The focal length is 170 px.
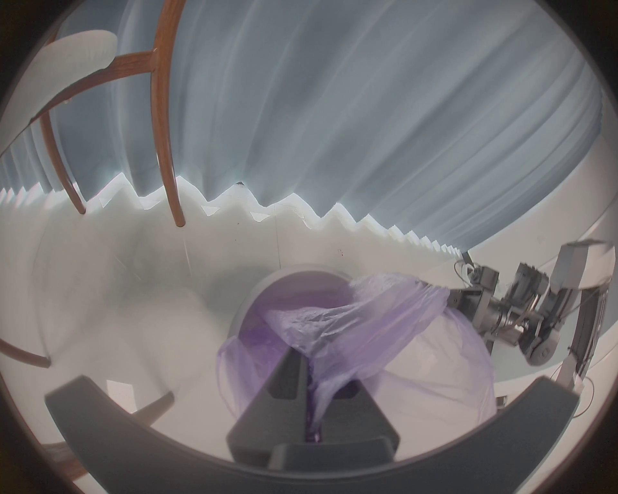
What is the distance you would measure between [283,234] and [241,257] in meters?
0.164

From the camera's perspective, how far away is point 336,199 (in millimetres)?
547

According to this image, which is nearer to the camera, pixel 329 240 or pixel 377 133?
pixel 377 133

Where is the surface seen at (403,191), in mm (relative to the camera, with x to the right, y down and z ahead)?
(417, -250, 652)

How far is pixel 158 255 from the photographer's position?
33.7 cm

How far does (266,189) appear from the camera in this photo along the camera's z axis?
466 mm

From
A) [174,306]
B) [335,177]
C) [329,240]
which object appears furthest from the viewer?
[329,240]

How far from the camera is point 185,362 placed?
258mm

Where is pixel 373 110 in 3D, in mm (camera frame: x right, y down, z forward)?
(163, -347, 329)

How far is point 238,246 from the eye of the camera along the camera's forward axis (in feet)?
1.503

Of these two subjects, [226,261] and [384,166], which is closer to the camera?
[226,261]

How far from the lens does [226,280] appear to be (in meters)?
0.397

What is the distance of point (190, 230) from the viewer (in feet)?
1.349

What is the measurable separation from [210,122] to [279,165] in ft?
0.629

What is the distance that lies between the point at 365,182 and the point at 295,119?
411 millimetres

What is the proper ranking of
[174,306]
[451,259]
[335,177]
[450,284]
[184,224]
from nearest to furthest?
[174,306] < [184,224] < [335,177] < [450,284] < [451,259]

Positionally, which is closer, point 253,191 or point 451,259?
point 253,191

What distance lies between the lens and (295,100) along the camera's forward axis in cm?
27.4

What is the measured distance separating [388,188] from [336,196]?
8.59 inches

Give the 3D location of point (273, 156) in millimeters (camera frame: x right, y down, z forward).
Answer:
(-90, -232, 387)

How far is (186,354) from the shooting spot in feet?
0.879

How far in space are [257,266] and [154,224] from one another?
0.323 m

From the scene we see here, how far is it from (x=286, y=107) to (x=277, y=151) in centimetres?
10.8
